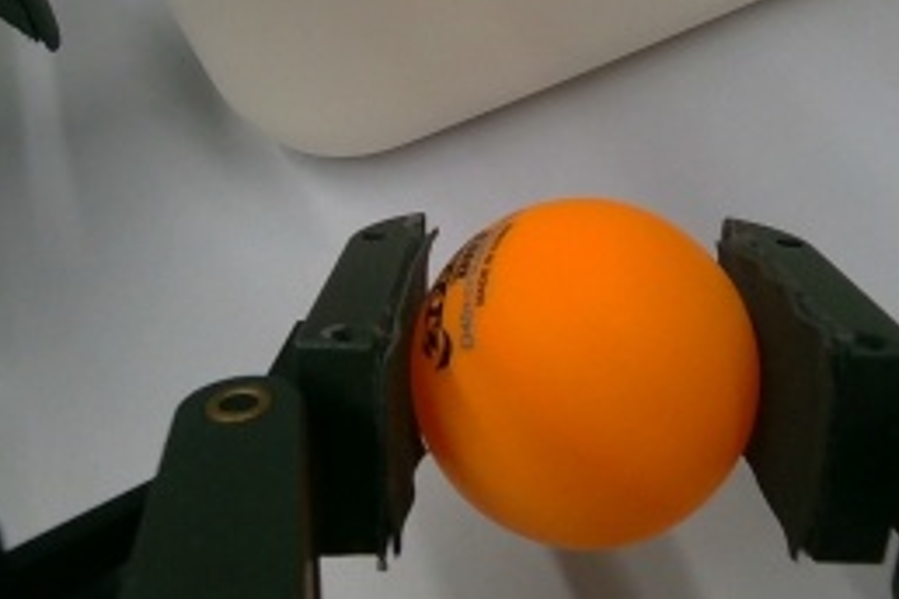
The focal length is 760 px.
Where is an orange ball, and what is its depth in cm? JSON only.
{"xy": [583, 349], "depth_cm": 6.4}
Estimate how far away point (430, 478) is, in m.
0.137
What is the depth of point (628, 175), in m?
0.174
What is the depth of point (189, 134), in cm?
19.4
